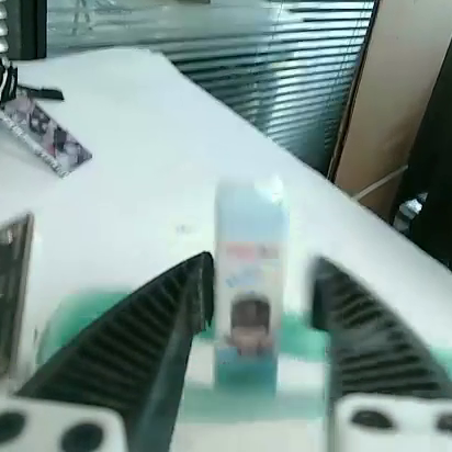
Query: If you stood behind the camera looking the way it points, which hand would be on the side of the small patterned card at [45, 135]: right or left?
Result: Left
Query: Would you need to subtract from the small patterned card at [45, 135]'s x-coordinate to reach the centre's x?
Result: No
